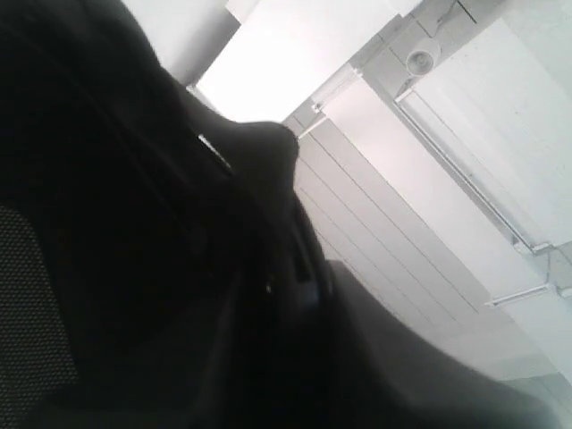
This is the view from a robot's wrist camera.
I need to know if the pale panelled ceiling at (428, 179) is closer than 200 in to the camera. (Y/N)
Y
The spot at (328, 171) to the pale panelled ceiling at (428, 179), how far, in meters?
1.989 m
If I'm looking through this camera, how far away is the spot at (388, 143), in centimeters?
296.8 cm
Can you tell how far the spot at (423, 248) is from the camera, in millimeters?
4106 mm
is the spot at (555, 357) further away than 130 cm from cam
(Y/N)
Y
